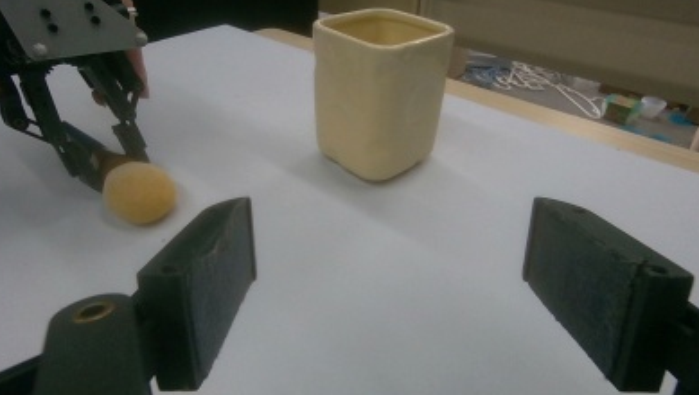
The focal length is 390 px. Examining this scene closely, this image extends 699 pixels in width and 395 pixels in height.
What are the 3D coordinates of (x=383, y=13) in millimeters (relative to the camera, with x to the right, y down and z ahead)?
(28, -149, 313)

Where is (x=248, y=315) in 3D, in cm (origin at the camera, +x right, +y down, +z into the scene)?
(-5.5, 6.5, 21.6)

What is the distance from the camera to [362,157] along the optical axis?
0.30 meters

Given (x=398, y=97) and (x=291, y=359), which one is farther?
(x=398, y=97)

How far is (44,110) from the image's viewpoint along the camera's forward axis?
25.9cm

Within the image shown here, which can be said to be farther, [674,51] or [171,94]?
[674,51]

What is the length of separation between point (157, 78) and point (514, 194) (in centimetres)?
41.8

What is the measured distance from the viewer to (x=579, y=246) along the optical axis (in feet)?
0.26

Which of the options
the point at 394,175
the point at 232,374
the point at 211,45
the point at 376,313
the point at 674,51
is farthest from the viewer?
the point at 674,51

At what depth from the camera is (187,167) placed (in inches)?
12.71

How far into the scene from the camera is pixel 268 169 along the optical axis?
1.064ft

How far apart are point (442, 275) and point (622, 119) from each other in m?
2.02

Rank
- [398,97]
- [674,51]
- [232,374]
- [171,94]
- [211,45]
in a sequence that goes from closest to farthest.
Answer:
1. [232,374]
2. [398,97]
3. [171,94]
4. [211,45]
5. [674,51]

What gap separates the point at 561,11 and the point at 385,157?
140.4 cm

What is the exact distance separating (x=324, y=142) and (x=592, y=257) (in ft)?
0.87

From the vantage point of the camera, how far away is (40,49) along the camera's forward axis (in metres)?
0.22

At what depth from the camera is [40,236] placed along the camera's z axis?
0.849ft

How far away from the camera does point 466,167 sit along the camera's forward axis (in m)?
0.33

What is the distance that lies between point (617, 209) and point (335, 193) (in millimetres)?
218

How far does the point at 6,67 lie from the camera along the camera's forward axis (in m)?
0.24

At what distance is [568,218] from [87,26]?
277mm

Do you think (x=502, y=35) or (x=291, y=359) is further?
(x=502, y=35)

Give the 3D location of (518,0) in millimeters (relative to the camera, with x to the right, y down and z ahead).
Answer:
(616, -717, 1400)
